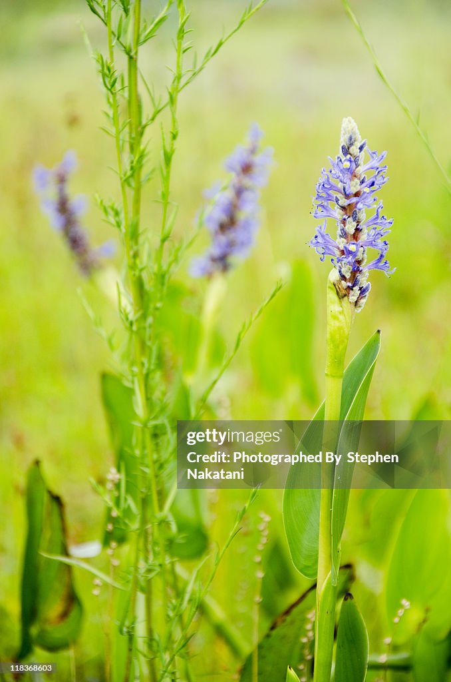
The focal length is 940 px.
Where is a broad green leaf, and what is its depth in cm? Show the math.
Position in the image: (350, 445)
Opposite edges: (332, 578), (376, 333)
Span in the image = √((376 − 332)² + (578 − 333)²) = 249 px
Actual span ≈ 12.3 cm
Depth = focal length × actual span ÷ span in the image = 940 × 12.3 ÷ 249 = 46.4 cm
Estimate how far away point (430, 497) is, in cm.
57.4
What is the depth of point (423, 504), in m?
0.575
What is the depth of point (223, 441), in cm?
64.0
